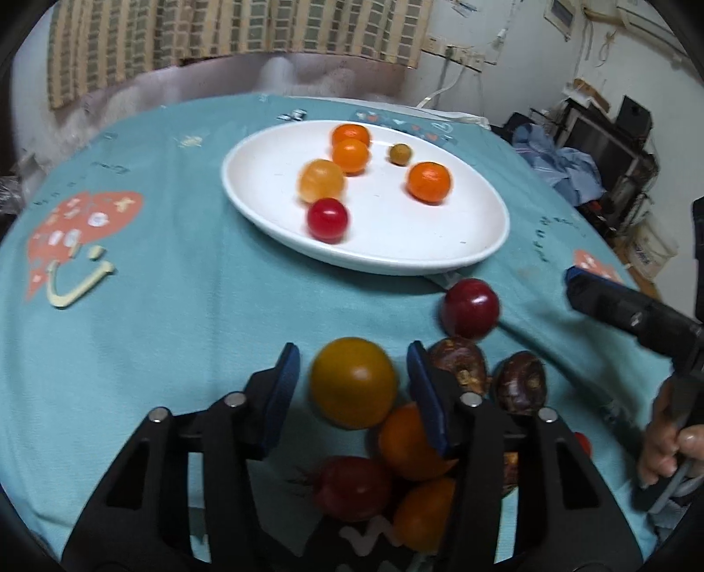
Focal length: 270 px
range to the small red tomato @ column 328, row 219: 6.7 inches
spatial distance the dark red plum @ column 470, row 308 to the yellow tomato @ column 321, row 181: 5.4 inches
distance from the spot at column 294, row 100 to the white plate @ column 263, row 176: 12.2 inches
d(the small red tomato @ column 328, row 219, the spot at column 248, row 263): 2.3 inches
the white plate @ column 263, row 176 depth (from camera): 9.0 inches
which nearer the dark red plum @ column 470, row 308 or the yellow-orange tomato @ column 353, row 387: The yellow-orange tomato
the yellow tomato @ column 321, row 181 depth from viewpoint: 7.6 inches
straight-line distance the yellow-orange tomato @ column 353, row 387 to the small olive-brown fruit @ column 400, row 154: 10.6 inches
